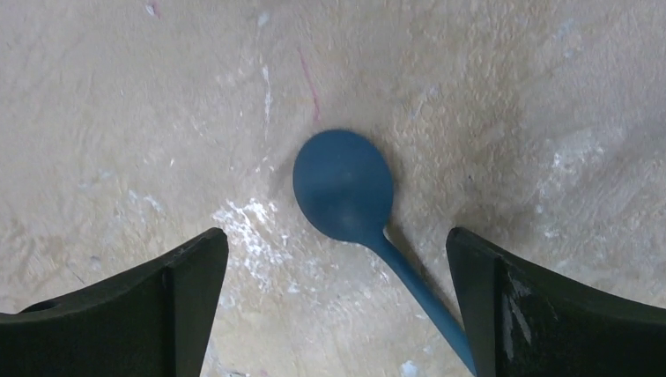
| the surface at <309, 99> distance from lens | 5.8 in |
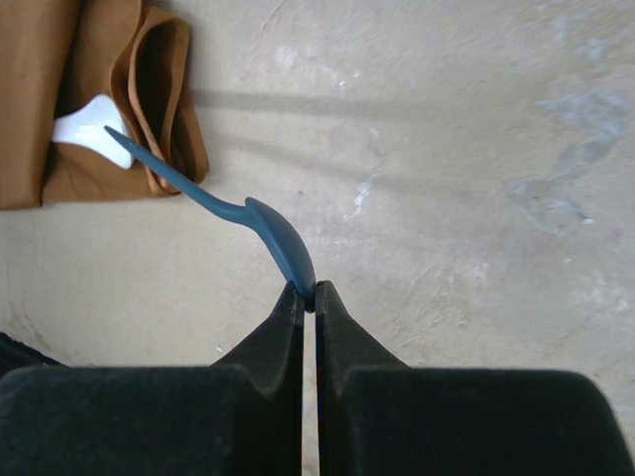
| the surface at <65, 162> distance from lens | 11.5 in |
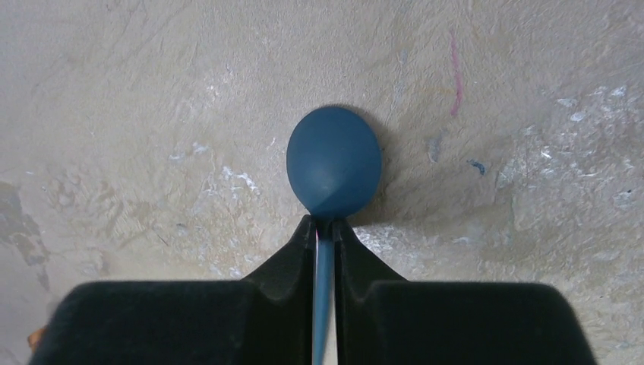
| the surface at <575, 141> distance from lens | 4.2 in |
